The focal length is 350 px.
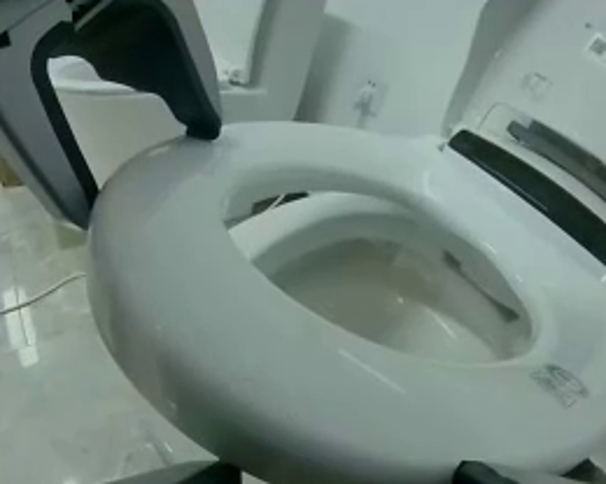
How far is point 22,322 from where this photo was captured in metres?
0.650

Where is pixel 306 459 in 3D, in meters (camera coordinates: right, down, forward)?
(0.000, 0.058, 0.083)

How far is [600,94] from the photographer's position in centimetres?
36.6

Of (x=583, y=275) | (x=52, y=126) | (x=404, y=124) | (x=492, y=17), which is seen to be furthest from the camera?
(x=404, y=124)

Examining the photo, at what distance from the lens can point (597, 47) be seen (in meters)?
0.363

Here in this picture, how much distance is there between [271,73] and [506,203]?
614mm

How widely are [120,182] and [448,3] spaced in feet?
2.441

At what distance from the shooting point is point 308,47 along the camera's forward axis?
2.633 feet

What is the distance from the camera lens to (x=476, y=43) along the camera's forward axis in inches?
17.49

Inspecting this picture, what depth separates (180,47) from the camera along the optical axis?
181mm

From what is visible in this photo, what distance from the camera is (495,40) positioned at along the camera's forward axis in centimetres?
44.7

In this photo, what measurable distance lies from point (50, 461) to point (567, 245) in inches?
32.48

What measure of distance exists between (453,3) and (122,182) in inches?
29.12

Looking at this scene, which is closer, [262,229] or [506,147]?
[262,229]

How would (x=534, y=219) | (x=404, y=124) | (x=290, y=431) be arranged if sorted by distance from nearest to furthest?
(x=290, y=431) → (x=534, y=219) → (x=404, y=124)

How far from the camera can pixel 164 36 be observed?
0.177 meters

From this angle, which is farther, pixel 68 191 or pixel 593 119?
pixel 593 119

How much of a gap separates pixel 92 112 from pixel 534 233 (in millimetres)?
769

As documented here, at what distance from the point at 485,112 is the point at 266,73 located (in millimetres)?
499

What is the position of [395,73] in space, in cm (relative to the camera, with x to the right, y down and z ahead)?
(19.5, -38.1, 75.0)

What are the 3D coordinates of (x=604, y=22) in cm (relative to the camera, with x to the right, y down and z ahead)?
(39.1, -32.1, 35.2)

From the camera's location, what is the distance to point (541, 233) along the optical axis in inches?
13.89

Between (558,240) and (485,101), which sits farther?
(485,101)
